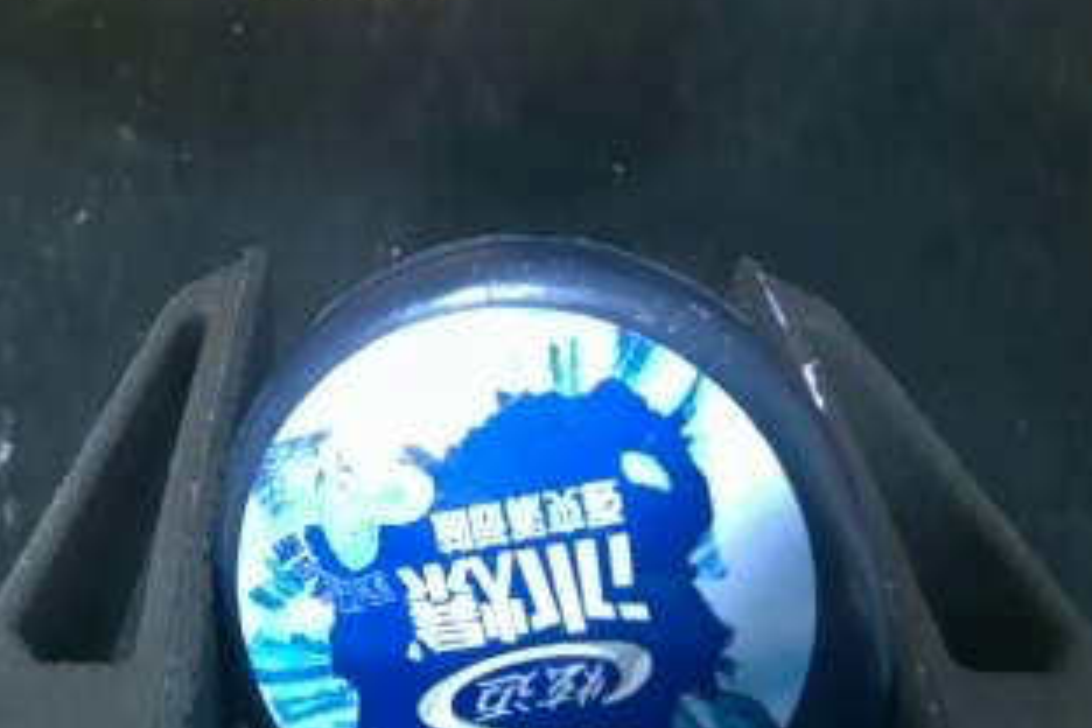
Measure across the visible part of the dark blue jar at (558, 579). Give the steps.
Real span ≈ 5.1 cm
Edge pixels: (224, 621), (870, 540)
Span in the image = sqrt((870 - 224)^2 + (621 - 540)^2) = 651 px
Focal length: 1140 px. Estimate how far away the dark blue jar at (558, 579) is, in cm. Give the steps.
Distance from the camera = focal length * real span / span in the image = 1140 * 5.1 / 651 = 8.9 cm
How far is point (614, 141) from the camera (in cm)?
15.1
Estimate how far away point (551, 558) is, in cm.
8.6
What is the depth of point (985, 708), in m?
0.084
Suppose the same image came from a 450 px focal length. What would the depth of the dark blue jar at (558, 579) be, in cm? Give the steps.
Distance from the camera = focal length * real span / span in the image = 450 * 5.1 / 651 = 3.5 cm
